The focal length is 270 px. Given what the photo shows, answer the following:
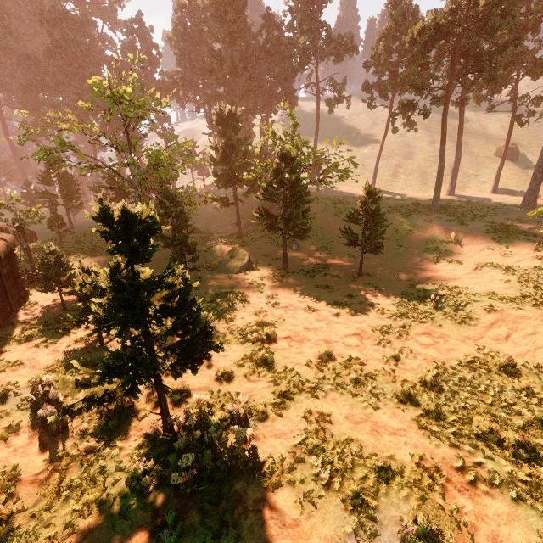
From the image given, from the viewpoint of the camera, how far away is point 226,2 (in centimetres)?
3866

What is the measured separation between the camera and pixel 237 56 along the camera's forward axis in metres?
43.8

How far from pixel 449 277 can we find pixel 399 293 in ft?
14.2

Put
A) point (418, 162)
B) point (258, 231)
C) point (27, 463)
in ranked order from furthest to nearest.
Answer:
1. point (418, 162)
2. point (258, 231)
3. point (27, 463)

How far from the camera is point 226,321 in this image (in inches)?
527

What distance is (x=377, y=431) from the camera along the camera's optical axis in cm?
721

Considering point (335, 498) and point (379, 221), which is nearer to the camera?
point (335, 498)

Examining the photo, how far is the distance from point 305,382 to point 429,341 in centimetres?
594

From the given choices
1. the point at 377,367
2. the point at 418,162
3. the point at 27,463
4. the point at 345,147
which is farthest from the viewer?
the point at 345,147

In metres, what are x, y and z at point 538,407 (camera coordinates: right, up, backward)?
(7.74, -3.95, -7.87)

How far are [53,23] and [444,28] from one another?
2044 inches

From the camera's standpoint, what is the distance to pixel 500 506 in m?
5.52

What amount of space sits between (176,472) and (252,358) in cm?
501

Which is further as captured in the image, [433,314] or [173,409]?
[433,314]

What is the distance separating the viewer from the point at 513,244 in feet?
62.5

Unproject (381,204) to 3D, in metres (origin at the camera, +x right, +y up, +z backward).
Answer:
(12.44, 7.54, -30.75)

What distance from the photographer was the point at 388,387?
874 cm

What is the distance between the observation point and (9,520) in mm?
5375

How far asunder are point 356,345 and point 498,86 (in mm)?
43185

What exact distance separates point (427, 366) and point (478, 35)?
94.9ft

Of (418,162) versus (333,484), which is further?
(418,162)

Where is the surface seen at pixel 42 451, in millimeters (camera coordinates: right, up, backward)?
(-5813, -4584, -6902)

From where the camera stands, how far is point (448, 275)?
698 inches
